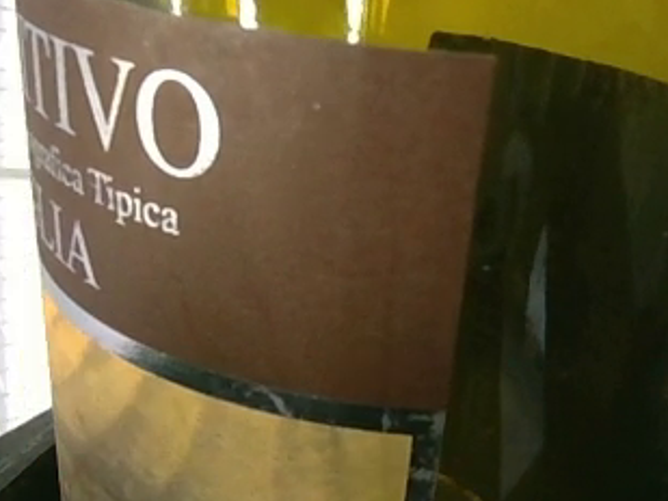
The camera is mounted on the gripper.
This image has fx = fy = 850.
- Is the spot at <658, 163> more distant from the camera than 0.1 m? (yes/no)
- no
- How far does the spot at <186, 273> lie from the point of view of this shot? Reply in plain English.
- That's 0.065 m.
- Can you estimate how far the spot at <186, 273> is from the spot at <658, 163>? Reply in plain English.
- Around 0.037 m, point to point.
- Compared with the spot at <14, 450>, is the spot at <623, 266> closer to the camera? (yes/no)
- yes
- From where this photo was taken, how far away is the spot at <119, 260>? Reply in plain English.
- About 0.068 m.
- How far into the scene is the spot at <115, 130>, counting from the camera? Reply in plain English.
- The spot at <115, 130> sits about 0.064 m away.
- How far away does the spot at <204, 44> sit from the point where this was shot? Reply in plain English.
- 0.059 m.
